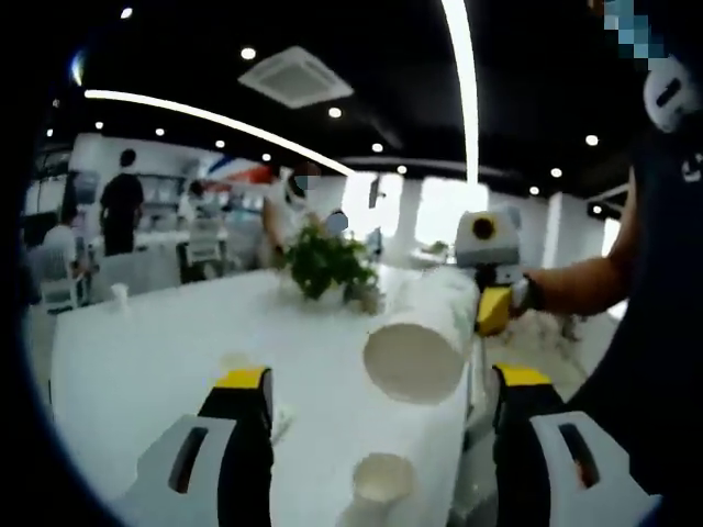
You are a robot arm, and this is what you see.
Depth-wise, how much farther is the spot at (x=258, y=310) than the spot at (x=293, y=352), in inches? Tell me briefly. It's 10.3 inches farther away.
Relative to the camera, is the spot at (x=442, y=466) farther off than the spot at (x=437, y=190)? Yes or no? No.
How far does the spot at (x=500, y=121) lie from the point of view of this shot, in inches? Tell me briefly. 119.1 inches.
